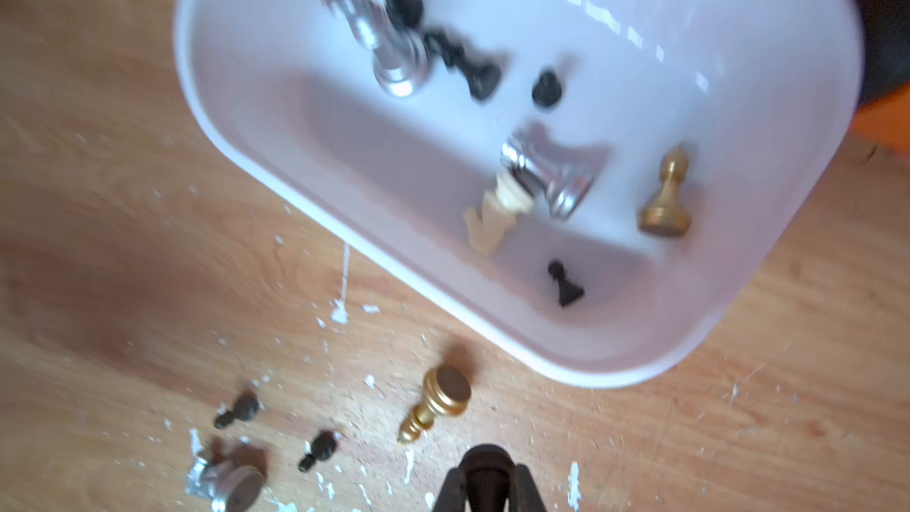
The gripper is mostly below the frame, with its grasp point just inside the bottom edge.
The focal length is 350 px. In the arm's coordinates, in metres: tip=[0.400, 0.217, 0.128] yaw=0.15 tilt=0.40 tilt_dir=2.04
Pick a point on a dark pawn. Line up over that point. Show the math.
Dark pawn: at (486, 504)
Going straight down, the gripper lands at: (490, 486)
Error right in the image ~ 0.000 m
Error up in the image ~ 0.002 m
Image right, in the arm's axes = (cos(yaw), sin(yaw)) = (cos(0.15), sin(0.15)) = (0.989, 0.149)
Image up, in the arm's axes = (-sin(yaw), cos(yaw)) = (-0.149, 0.989)
Move = error right * image right + error up * image up = 0.000 * (0.989, 0.149) + 0.002 * (-0.149, 0.989) = (0.000, 0.002) m
Goal = tip + move = (0.400, 0.217) + (0.000, 0.002) = (0.400, 0.219) m
Length of the move = sqrt(0.000**2 + 0.002**2) = 0.002 m
Already lined up (within 0.02 m)? 0.002 < 0.02, so yes
